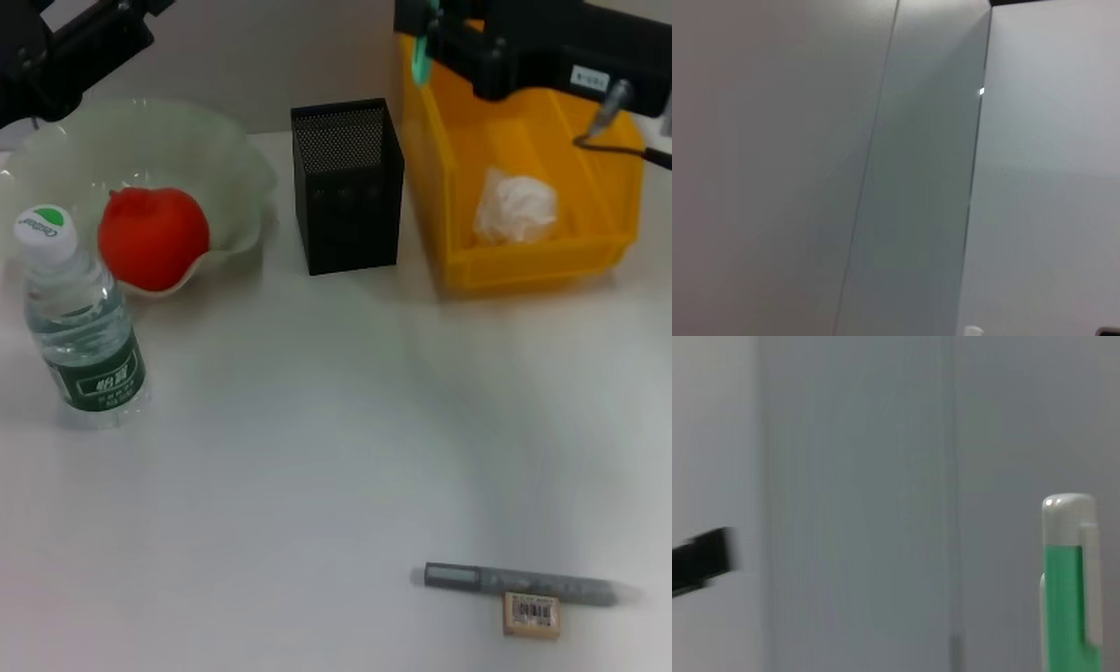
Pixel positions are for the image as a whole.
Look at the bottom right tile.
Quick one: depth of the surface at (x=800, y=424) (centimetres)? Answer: Approximately 73.2 centimetres
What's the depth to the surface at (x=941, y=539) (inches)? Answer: Approximately 20.8 inches
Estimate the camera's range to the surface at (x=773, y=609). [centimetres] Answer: Approximately 82.1 centimetres
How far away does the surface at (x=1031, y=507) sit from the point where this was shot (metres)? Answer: Approximately 0.445 metres
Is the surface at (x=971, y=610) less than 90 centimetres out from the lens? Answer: Yep
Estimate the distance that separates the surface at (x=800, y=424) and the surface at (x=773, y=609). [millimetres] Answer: Approximately 244 millimetres
